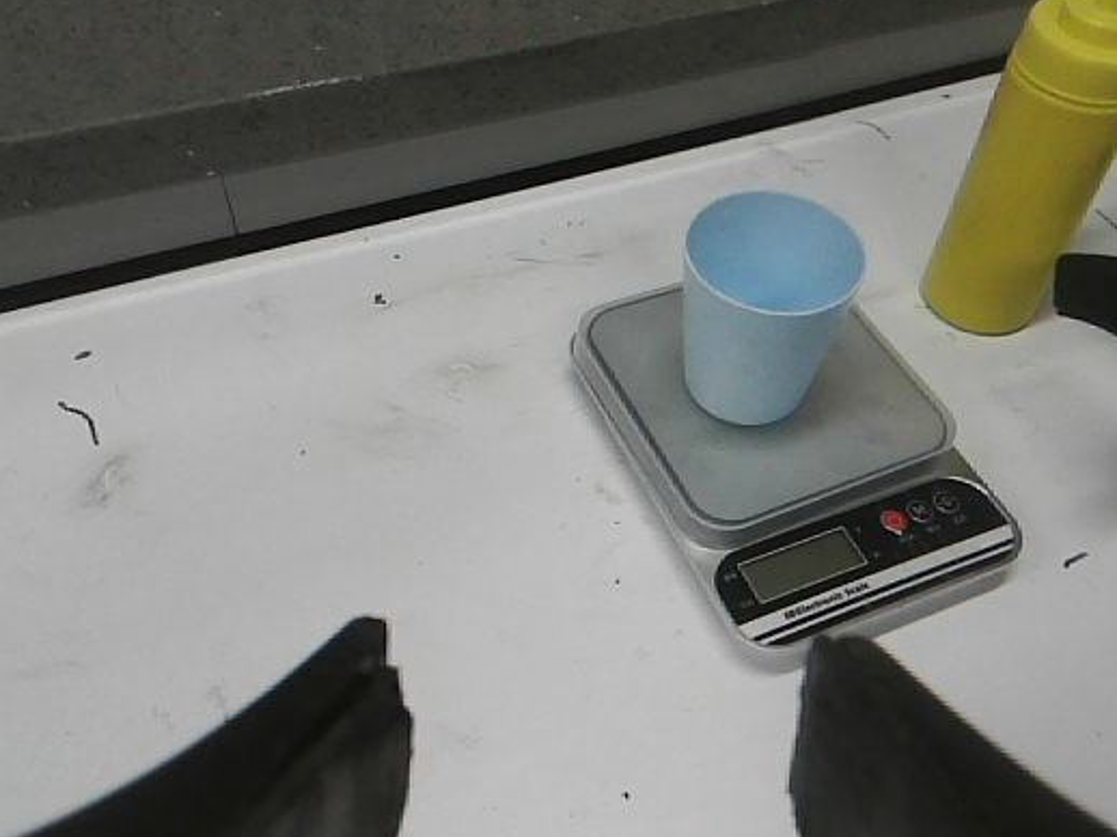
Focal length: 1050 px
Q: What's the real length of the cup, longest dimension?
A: Around 3.9 inches.
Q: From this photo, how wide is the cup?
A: Around 2.6 inches.
